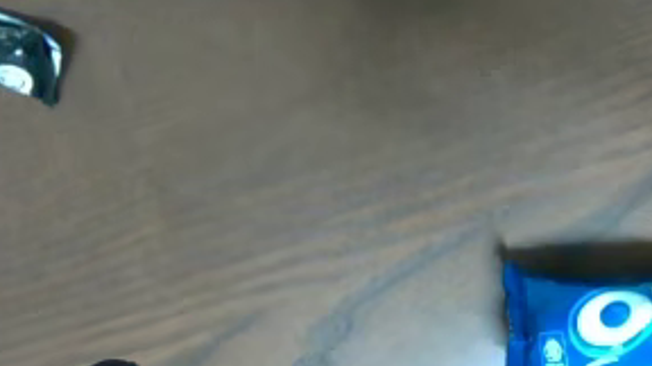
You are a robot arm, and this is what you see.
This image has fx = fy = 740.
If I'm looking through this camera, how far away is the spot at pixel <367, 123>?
approximately 33 centimetres
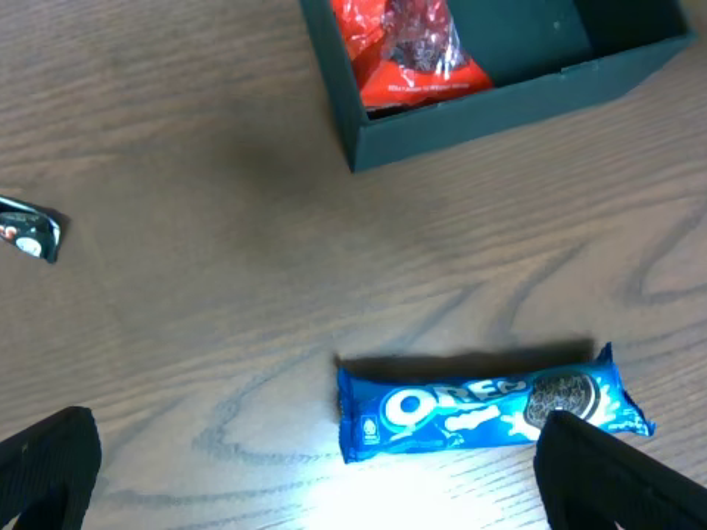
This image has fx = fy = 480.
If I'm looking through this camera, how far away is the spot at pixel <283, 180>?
approximately 34 centimetres
